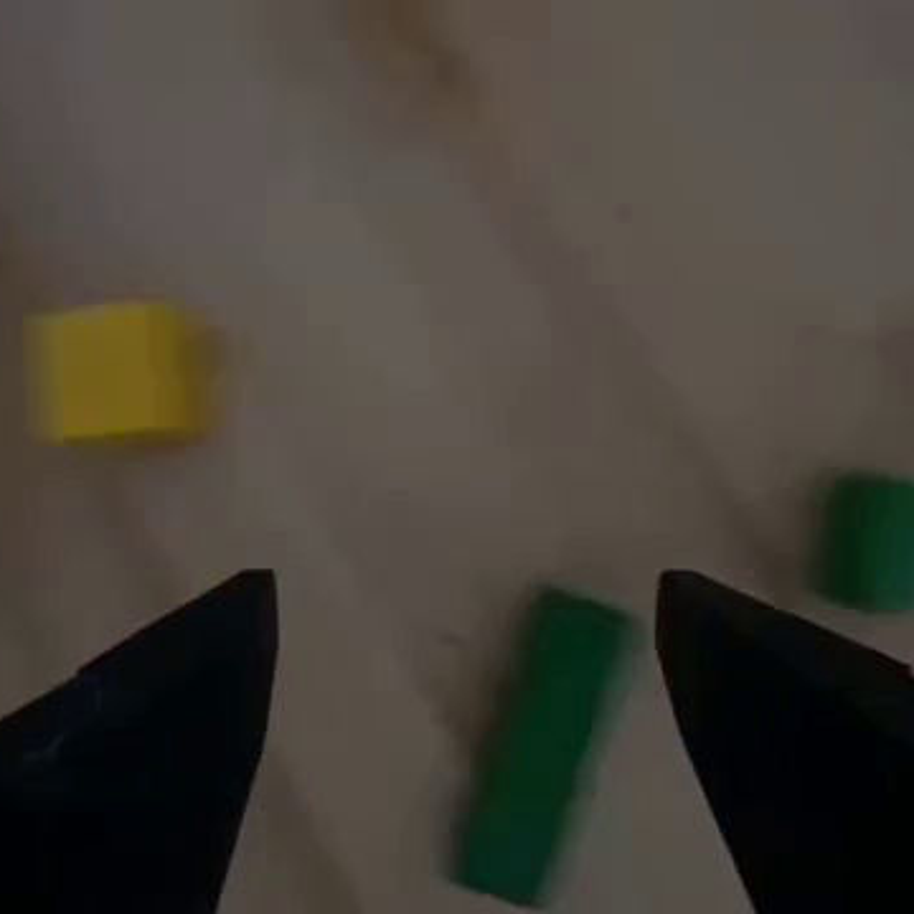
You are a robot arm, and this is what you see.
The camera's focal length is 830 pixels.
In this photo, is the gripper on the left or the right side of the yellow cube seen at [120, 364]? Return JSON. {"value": "right"}
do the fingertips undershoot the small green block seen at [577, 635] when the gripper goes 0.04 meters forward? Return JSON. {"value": true}
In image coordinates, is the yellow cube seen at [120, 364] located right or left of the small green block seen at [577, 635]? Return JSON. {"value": "left"}
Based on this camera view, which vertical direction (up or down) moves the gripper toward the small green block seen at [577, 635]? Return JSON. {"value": "down"}
